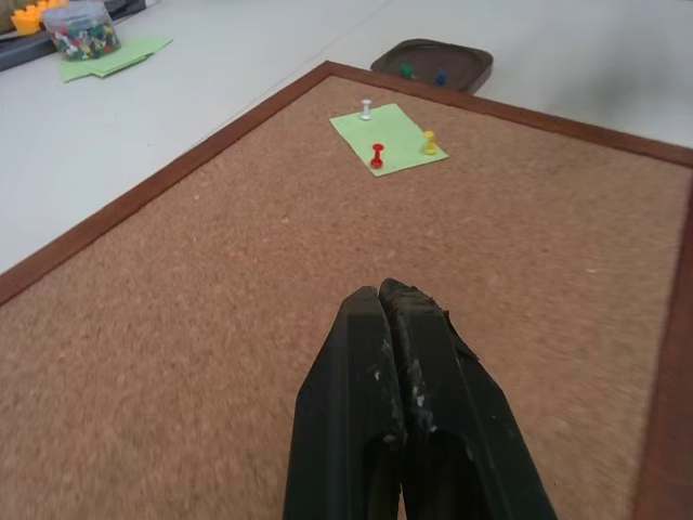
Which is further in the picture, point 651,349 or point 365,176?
point 365,176

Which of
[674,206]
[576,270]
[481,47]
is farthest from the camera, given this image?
[481,47]

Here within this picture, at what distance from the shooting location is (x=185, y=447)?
0.498 feet

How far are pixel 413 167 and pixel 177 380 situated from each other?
0.571ft

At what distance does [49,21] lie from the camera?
1.334ft

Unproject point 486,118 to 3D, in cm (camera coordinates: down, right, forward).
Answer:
(-9.9, 9.6, 29.2)

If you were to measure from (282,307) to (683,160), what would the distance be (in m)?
0.25

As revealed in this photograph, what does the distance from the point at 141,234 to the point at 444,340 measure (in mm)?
206

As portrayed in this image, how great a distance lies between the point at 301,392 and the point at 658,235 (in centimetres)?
21.9

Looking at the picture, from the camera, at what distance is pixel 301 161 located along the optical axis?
0.27 meters

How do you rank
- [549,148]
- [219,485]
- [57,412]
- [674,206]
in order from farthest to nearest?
1. [549,148]
2. [674,206]
3. [57,412]
4. [219,485]

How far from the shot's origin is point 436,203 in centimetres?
23.4

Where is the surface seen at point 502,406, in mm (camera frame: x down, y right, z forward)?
(21, 23, 63)

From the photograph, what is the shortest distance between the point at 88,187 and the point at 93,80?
0.19m

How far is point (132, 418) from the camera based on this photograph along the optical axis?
16.0 cm

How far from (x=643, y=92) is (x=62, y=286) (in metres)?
0.41

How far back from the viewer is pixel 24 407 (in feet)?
0.54

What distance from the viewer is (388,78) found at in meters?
0.33

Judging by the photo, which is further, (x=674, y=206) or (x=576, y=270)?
(x=674, y=206)

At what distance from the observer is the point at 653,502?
0.434 ft

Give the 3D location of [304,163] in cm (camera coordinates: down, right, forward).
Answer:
(-6.2, -2.6, 26.7)

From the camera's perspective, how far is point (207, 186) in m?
0.26
